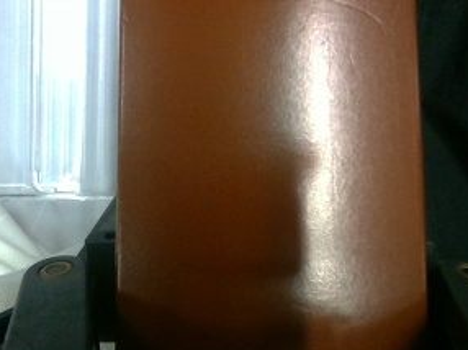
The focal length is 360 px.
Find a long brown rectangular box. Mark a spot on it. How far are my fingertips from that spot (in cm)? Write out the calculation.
Where the fingertips would meet: at (239, 220), depth ≈ 11.4 cm
Long brown rectangular box: at (274, 265), depth ≈ 6.4 cm
Forward = object depth - fingertip depth = 6.4 - 11.4 = -5.0 cm
Right of the fingertips ≈ 0.2 cm
Down from the fingertips ≈ 0.5 cm
Straight-line distance = sqrt(forward^2 + right^2 + down^2) = sqrt((-5.0)^2 + 0.2^2 + 0.5^2) = 5.0 cm
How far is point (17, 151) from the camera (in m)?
0.21
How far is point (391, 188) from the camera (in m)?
0.07
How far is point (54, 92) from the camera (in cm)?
21.3
